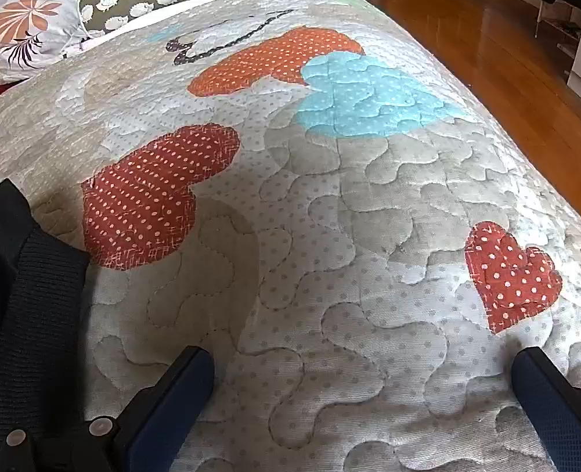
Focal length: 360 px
Prompt: Judging by depth only, is pixel (548, 76) nearer to the viewer than pixel (438, 438)?
Response: No

Prompt: What's the camera's distance to pixel (429, 9)?
Response: 177.3 cm

Prompt: Say which is nearer to the lens: pixel (556, 446) or pixel (390, 397).
Response: Pixel (556, 446)

Prompt: Measure pixel (390, 397) to pixel (438, 438), straight line.
Response: 1.8 cm

Prompt: At what distance from the camera does pixel (519, 352) appear?
Response: 8.7 cm

Prompt: Given 20 cm, is pixel (205, 384) nearer the camera than that?
Response: Yes

